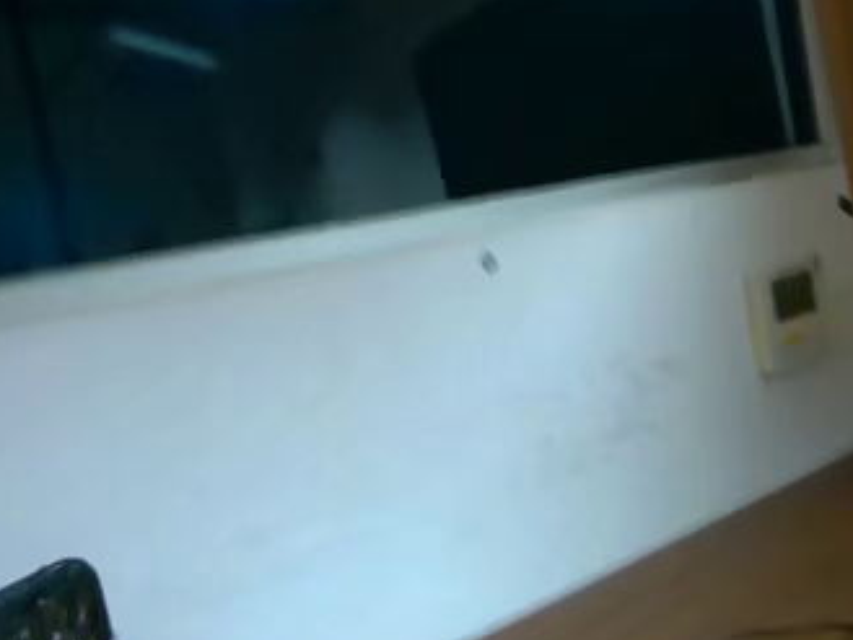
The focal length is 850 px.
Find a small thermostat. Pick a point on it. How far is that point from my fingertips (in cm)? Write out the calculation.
Where the fingertips would meet: pixel (517, 613), depth ≈ 9.5 cm
Small thermostat: pixel (786, 312), depth ≈ 100.8 cm
Forward = object depth - fingertip depth = 100.8 - 9.5 = 91.3 cm
Right of the fingertips ≈ 31.4 cm
Down from the fingertips ≈ -3.8 cm
Straight-line distance = √(forward² + right² + down²) = √(91.3² + 31.4² + (-3.8)²) = 96.6 cm
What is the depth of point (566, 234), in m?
0.835
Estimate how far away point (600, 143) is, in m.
0.887
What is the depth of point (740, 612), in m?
0.719
